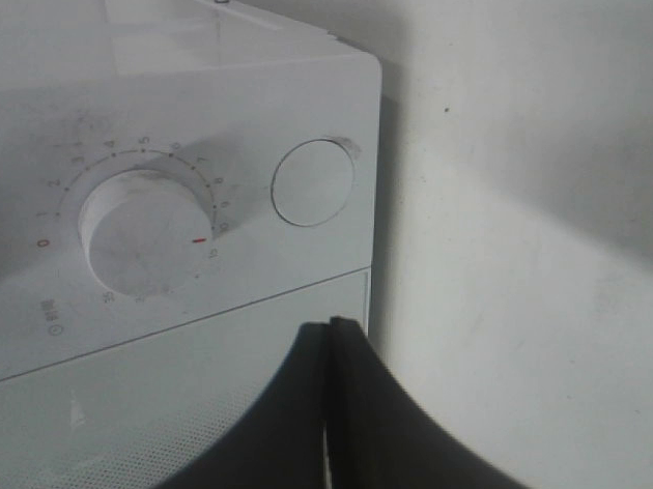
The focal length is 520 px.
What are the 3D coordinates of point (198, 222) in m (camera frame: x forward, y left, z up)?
(0.159, 0.039, 0.007)

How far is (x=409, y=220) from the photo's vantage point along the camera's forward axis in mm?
222

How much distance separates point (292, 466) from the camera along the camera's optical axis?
6.5 cm

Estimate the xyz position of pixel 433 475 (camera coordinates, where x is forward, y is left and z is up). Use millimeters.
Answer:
(63, -13, -27)

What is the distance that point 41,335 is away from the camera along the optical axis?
6.71 inches

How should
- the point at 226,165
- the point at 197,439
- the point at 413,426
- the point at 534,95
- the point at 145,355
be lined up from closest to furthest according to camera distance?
the point at 413,426 → the point at 534,95 → the point at 226,165 → the point at 145,355 → the point at 197,439

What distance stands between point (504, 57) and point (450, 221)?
6.4 centimetres

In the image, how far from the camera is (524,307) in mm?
175

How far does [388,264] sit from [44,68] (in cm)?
16.0

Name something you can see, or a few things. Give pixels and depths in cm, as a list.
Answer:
- round button (312,181): 19.2 cm

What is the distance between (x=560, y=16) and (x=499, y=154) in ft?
0.147

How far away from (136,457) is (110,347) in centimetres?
5.9

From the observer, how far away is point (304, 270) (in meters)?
0.210

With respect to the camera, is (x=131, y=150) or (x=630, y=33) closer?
(x=630, y=33)

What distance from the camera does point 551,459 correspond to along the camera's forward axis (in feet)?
0.596

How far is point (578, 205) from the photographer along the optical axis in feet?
0.483

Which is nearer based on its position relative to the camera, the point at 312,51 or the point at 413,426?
the point at 413,426

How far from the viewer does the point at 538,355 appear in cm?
17.5
